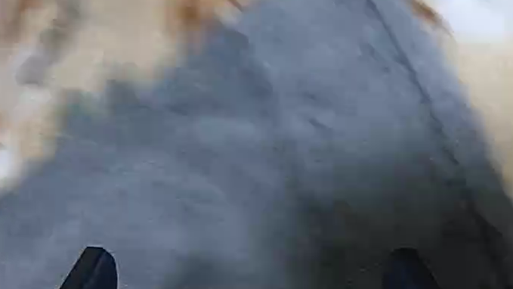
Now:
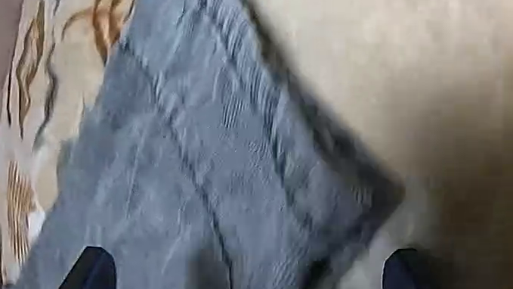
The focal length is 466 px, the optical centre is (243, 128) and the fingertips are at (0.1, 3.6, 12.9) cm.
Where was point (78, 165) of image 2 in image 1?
[102, 136]
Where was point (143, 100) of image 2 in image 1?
[247, 105]
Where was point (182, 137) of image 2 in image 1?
[308, 176]
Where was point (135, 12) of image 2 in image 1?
[258, 0]
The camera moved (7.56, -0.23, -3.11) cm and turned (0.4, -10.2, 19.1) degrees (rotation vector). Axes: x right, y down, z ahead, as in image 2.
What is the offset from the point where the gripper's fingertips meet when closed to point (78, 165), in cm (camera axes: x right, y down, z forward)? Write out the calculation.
In image 1: (102, 136)
Lens distortion: small
Corrected for the turn = (102, 136) rotated by (-0.4, 10.2, -19.1) degrees = (198, 170)
Shift in x = 198 - 78 = 120 px
Pixels from centre = 198 - 243 = -45 px
Depth = (focal length * move right - pixels from centre * move ahead) / shift = (466 * 7.56 - (-45) * (-3.11)) / 120 = (3522.96 - 139.95) / 120 = 3383.01 / 120 = 28.2 cm
Right of the camera ~ -10.5 cm
Down from the camera ~ 2.3 cm
Offset = (right, down, depth) - fingertips = (-10.5, 2.3, 28.2) - (0.1, 3.6, 12.9) = (-10.6, -1.3, 15.3) cm
Would the fingertips close on that exact spot? no
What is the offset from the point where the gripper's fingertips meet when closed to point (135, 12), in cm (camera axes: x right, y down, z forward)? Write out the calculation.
In image 1: (258, 0)
Lens distortion: small
Corrected for the turn = (258, 0) rotated by (-0.4, 10.2, -19.1) degrees = (298, -10)
Shift in x = 298 - 135 = 163 px
Pixels from centre = 298 - 243 = 55 px
Depth = (focal length * move right - pixels from centre * move ahead) / shift = (466 * 7.56 - 55 * (-3.11)) / 163 = (3522.96 - (-171.05)) / 163 = 3694.01 / 163 = 22.7 cm
Right of the camera ~ -5.5 cm
Down from the camera ~ -5.9 cm
Offset = (right, down, depth) - fingertips = (-5.5, -5.9, 22.7) - (0.1, 3.6, 12.9) = (-5.6, -9.5, 9.8) cm
Would the fingertips close on that exact spot? no
